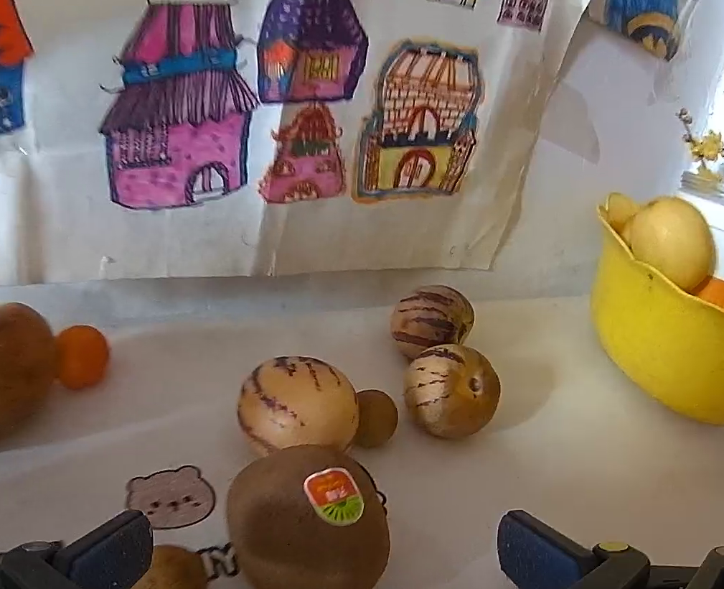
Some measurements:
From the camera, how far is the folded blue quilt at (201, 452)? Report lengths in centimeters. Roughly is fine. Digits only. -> Not in view
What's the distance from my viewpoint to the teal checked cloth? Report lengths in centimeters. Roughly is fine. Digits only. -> No teal checked cloth in view
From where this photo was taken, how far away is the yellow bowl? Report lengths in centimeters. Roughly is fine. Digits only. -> 30
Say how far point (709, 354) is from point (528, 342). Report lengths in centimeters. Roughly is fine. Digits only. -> 13
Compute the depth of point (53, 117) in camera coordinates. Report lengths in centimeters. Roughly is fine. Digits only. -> 22
